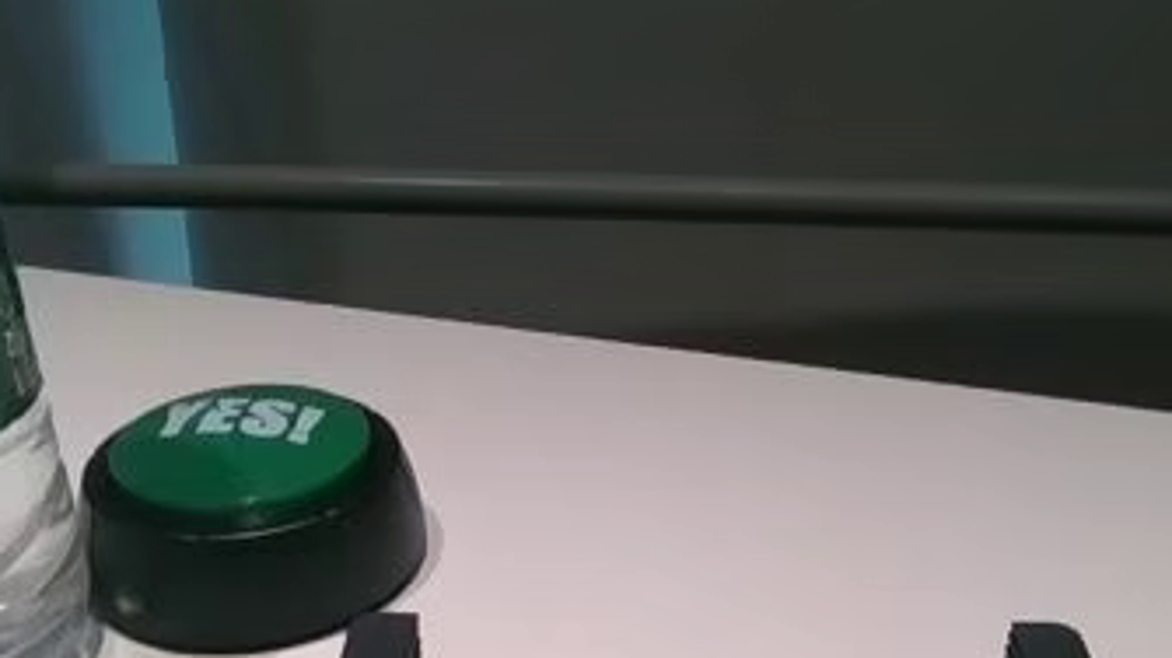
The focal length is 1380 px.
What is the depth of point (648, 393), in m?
0.441
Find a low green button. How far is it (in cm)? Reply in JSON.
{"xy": [253, 512], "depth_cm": 31.5}
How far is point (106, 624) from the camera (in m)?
0.329
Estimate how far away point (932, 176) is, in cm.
90.3
